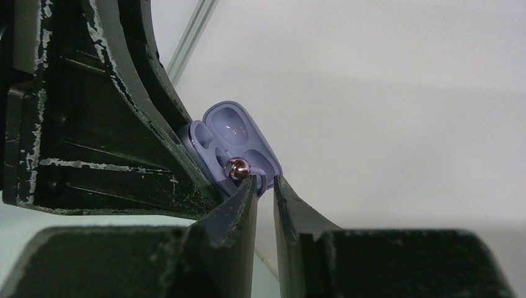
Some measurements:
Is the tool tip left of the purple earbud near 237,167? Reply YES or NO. NO
